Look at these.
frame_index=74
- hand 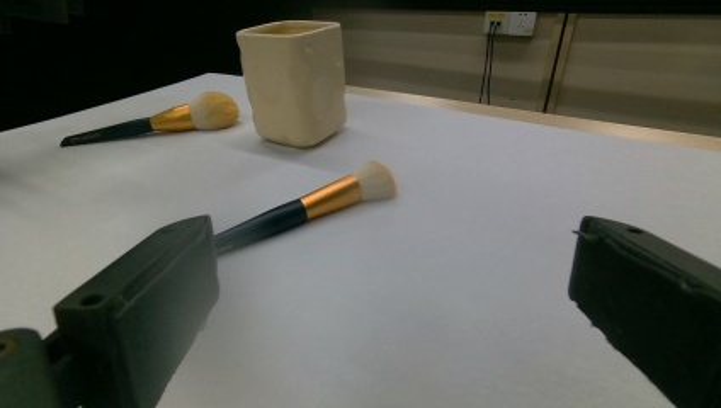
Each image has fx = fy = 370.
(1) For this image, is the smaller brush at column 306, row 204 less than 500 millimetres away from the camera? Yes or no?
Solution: Yes.
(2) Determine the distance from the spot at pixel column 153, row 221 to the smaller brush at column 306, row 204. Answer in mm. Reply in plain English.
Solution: That's roughly 122 millimetres.
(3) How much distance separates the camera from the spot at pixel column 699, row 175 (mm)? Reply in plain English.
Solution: Estimated at 292 millimetres.
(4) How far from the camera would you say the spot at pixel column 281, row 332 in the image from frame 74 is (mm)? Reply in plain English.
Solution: It's roughly 191 millimetres from the lens.
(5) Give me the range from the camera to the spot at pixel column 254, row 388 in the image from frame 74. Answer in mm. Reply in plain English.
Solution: The depth is 167 millimetres.
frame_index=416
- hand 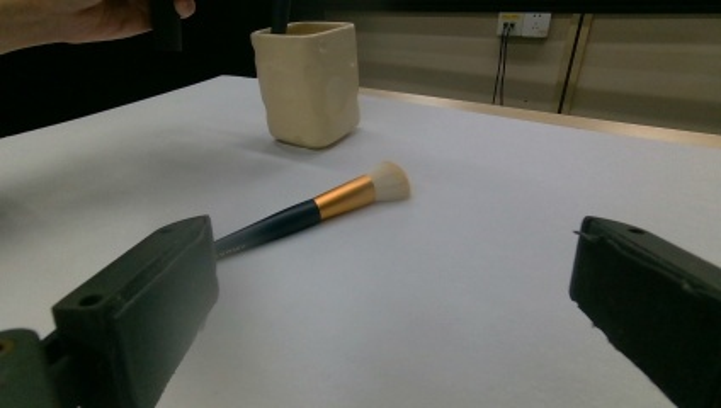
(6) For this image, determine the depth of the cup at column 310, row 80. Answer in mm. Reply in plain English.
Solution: Roughly 330 millimetres from the viewpoint.
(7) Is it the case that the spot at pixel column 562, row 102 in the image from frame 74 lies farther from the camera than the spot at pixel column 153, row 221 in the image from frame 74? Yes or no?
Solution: Yes.
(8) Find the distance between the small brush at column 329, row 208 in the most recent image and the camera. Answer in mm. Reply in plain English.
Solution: 263 millimetres from the camera.
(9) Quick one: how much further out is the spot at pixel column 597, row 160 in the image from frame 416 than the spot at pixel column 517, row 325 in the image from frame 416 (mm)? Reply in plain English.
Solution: Close to 134 millimetres.
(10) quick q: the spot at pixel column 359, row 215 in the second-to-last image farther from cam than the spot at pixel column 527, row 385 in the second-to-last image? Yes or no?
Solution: Yes.
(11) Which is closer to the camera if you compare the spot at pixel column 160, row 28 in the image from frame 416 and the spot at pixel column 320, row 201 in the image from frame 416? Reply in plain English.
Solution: It's the spot at pixel column 320, row 201 in the image from frame 416.
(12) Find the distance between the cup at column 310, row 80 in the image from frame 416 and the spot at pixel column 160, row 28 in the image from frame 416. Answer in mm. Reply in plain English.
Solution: Around 135 millimetres.
